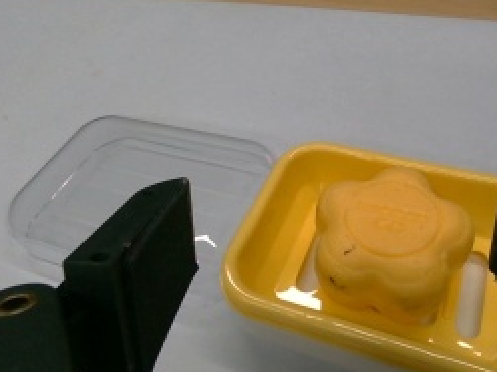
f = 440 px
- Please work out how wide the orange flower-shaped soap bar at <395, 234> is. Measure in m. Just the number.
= 0.059
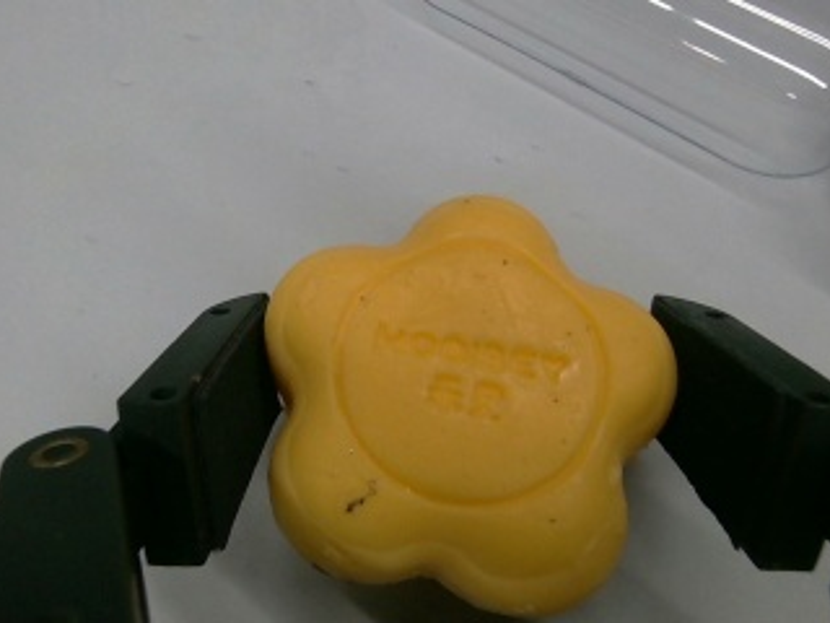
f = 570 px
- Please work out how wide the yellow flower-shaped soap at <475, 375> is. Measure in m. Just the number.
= 0.050
